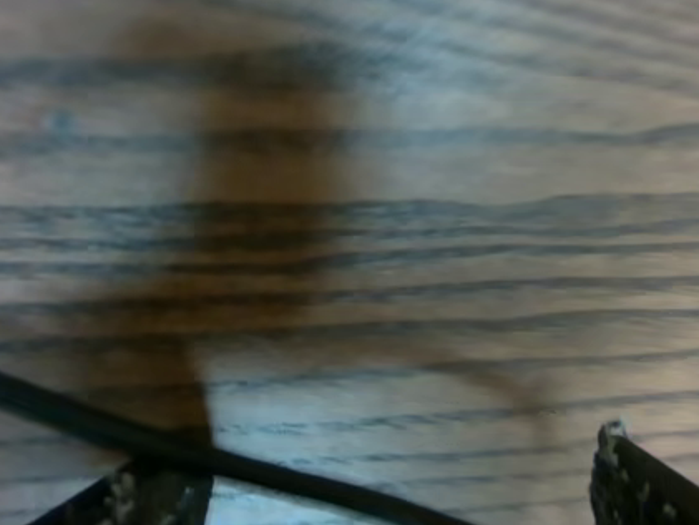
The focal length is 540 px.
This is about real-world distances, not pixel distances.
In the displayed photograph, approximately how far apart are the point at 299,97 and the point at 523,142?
4.0cm

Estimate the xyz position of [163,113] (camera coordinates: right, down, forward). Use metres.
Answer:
(-0.029, -0.023, 0.088)

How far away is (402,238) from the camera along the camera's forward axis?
0.316ft

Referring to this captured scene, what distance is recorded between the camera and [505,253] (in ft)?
0.326

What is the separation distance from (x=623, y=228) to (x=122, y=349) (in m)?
0.095

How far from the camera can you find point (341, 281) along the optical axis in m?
0.097

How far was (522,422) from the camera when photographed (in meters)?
0.108

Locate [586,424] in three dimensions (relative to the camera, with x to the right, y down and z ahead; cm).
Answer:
(5.1, 3.5, 11.0)

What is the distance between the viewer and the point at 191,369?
98mm

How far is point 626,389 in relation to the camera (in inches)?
4.31

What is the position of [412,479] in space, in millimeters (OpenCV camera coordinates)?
(13, 44, 108)

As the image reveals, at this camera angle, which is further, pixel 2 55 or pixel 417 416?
pixel 417 416

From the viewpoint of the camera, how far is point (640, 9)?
9.2 centimetres

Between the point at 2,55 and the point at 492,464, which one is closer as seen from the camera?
the point at 2,55

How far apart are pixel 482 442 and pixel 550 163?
5.7cm

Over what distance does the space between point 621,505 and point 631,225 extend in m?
0.052

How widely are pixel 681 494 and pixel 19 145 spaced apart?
0.107m

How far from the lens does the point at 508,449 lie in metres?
0.109

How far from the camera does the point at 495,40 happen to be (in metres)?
0.090

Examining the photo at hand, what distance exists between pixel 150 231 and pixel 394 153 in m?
0.042
